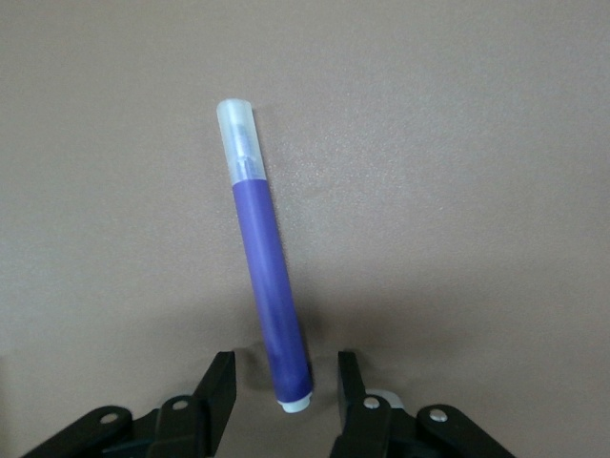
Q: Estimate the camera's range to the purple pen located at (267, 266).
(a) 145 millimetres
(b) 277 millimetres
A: a
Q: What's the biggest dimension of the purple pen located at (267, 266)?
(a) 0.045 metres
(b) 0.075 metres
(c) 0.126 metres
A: c
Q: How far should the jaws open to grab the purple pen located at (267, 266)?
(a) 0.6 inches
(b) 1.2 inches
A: a
